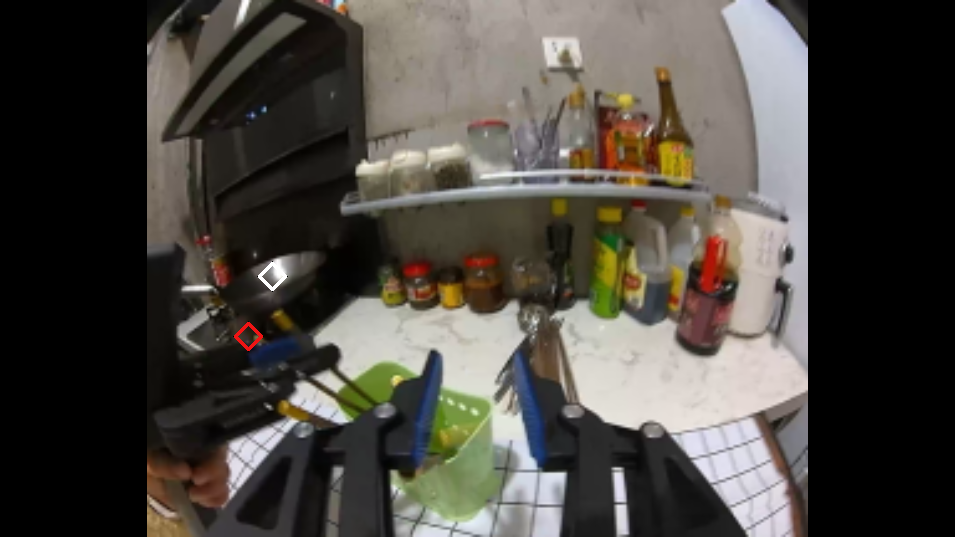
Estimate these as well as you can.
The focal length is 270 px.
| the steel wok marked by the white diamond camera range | 70cm |
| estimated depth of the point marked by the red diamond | 57cm |
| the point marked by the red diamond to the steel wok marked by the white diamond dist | 21cm |
